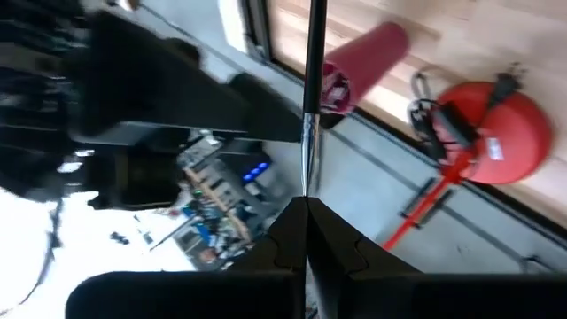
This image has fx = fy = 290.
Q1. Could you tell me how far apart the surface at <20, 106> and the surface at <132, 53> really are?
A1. 6.0 cm.

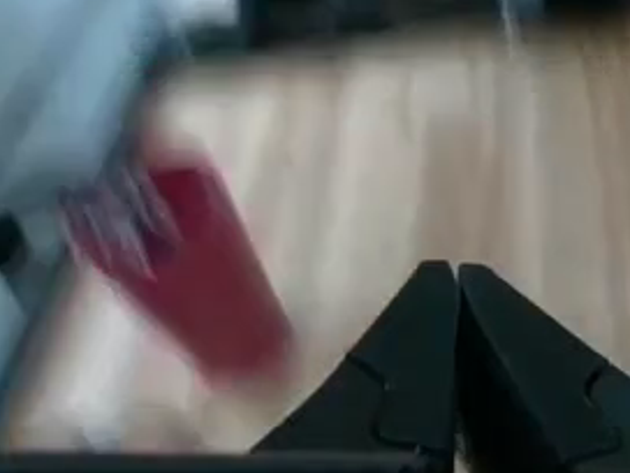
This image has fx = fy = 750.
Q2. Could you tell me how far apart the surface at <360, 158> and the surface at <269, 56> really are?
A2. 15.5 cm.

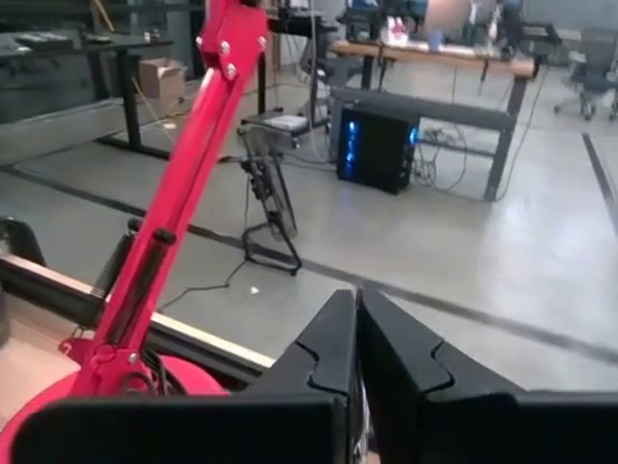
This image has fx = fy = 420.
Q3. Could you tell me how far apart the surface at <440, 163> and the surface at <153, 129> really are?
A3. 227.7 cm.

